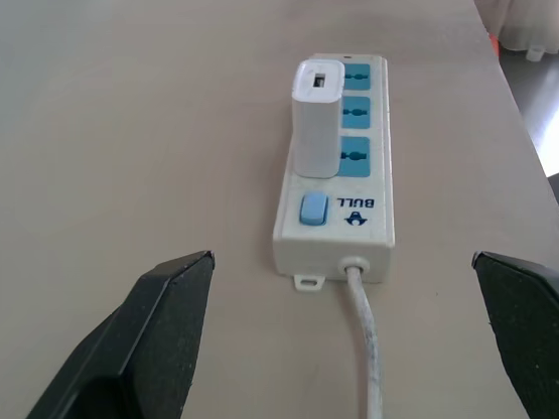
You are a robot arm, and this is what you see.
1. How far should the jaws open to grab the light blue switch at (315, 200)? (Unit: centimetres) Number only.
1.2
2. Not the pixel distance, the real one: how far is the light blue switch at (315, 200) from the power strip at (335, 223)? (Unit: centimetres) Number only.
1.4
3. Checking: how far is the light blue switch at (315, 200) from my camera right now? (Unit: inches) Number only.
7.4
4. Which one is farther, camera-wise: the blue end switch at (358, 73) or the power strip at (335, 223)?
blue end switch
